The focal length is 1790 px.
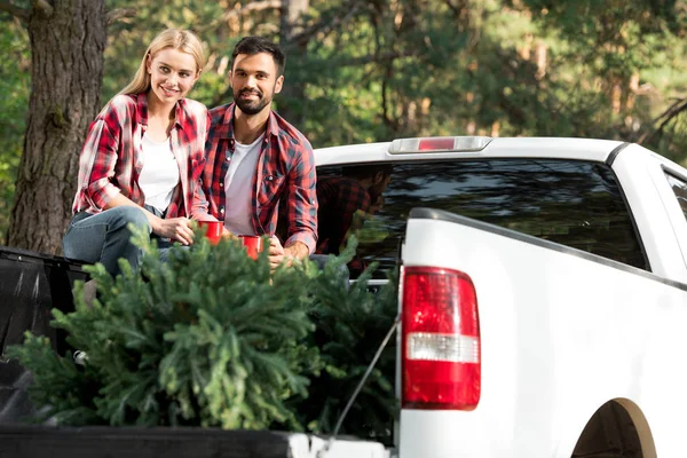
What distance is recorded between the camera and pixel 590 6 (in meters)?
26.8

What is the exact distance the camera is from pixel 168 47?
25.2 feet

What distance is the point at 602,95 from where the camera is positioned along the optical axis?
30.1 metres

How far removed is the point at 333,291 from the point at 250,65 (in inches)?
124

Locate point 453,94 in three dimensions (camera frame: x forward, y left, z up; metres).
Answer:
(34.01, -2.10, 2.56)

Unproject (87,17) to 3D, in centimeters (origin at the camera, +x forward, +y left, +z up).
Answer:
(1370, 196, 162)

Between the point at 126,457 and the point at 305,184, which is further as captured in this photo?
the point at 305,184

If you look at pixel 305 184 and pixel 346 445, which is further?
pixel 305 184

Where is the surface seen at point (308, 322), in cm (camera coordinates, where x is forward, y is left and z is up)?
(469, 9, -25)

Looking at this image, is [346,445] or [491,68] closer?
[346,445]

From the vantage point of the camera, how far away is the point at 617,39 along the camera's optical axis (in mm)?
28838

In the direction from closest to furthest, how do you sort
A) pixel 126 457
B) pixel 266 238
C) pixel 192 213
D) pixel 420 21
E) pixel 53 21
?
pixel 126 457, pixel 266 238, pixel 192 213, pixel 53 21, pixel 420 21

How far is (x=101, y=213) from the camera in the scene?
23.0ft

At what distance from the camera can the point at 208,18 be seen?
3252 centimetres

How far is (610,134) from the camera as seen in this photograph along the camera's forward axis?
101ft

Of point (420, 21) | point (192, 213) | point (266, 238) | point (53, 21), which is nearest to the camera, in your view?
point (266, 238)

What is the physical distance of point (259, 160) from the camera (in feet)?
26.4

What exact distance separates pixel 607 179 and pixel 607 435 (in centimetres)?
126

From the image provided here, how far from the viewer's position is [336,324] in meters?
5.04

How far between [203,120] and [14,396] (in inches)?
86.7

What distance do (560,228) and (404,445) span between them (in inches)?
116

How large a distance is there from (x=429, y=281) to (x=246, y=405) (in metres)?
0.61

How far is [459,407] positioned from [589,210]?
9.12ft
